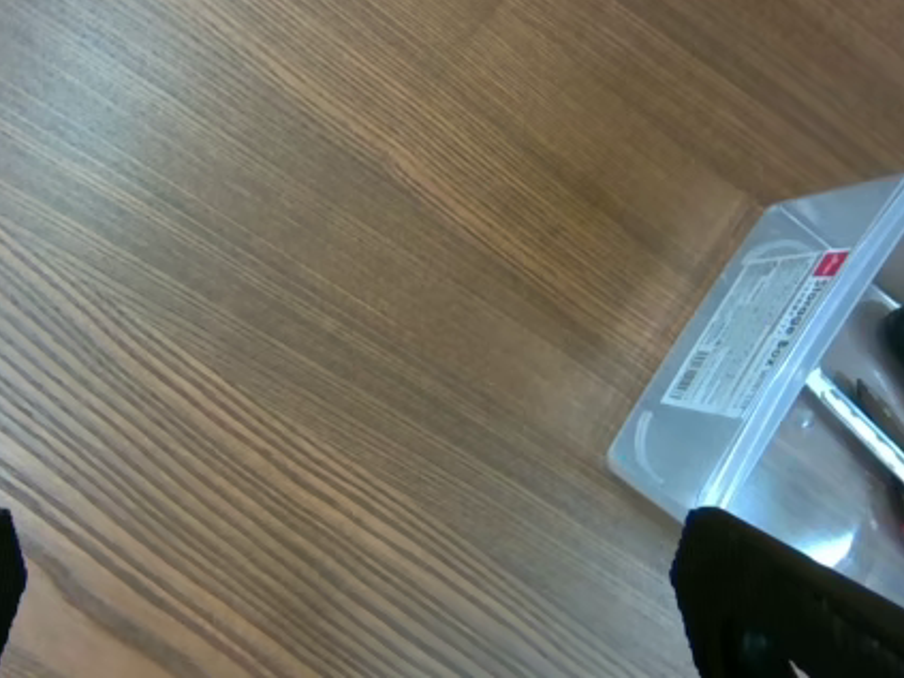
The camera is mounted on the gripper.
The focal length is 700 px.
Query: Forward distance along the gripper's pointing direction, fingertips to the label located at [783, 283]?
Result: Around 189mm.
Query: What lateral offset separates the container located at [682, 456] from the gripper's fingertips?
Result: 132mm right.
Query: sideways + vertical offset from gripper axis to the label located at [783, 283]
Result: 180mm right; 49mm down.
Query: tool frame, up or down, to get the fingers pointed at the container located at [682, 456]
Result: Down.
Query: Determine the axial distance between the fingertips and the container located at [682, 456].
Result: Around 148mm.
